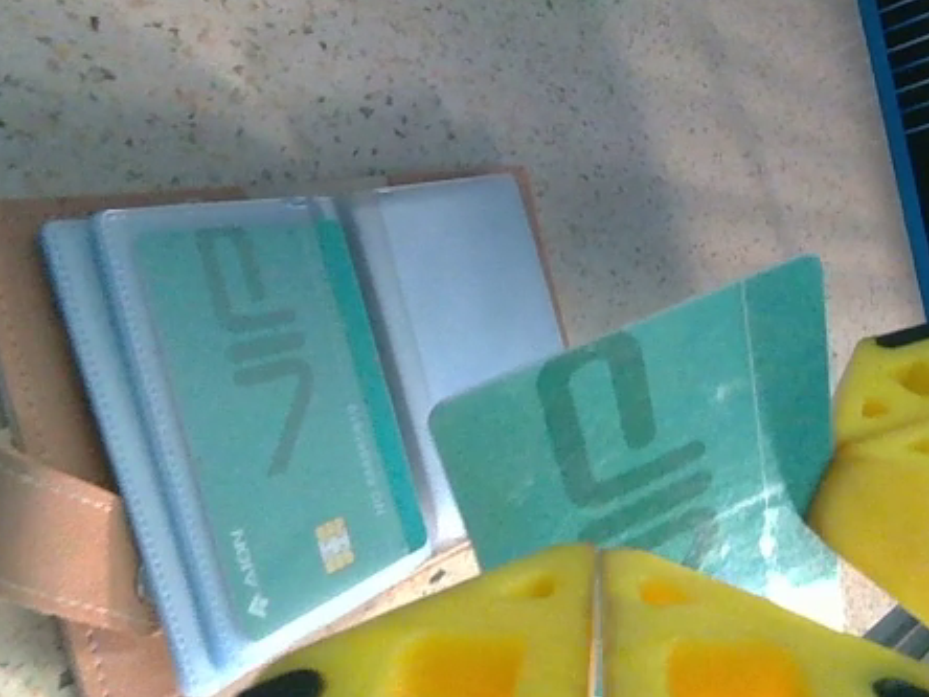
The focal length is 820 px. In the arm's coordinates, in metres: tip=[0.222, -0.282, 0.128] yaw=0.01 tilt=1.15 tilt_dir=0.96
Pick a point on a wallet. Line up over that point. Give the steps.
Wallet: at (53, 551)
Going straight down, the gripper lands at: (175, 592)
Gap right in the image: about -0.022 m
Gap up in the image: about 0.006 m
Image right, in the arm's axes = (cos(yaw), sin(yaw)) = (cos(0.01), sin(0.01)) = (1.000, 0.010)
Image up, in the arm's axes = (-sin(yaw), cos(yaw)) = (-0.010, 1.000)
Move = gap right * image right + gap up * image up = -0.022 * (1.000, 0.010) + 0.006 * (-0.010, 1.000) = (-0.022, 0.006) m
Target = tip + move = (0.222, -0.282) + (-0.022, 0.006) = (0.200, -0.276) m
Distance to move = sqrt((-0.022)^2 + 0.006^2) = 0.023 m
Lined up before the move (within 0.02 m)? 0.023 >= 0.02, so no
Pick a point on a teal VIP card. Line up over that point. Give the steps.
Teal VIP card: at (672, 440)
Going straight down, the gripper lands at: (175, 592)
Gap right in the image: about 0.011 m
Gap up in the image: about 0.019 m
Image right, in the arm's axes = (cos(yaw), sin(yaw)) = (cos(0.01), sin(0.01)) = (1.000, 0.010)
Image up, in the arm's axes = (-sin(yaw), cos(yaw)) = (-0.010, 1.000)
Move = gap right * image right + gap up * image up = 0.011 * (1.000, 0.010) + 0.019 * (-0.010, 1.000) = (0.011, 0.019) m
Target = tip + move = (0.222, -0.282) + (0.011, 0.019) = (0.233, -0.263) m
Distance to move = sqrt(0.011^2 + 0.019^2) = 0.022 m
Lined up before the move (within 0.02 m)? 0.022 >= 0.02, so no
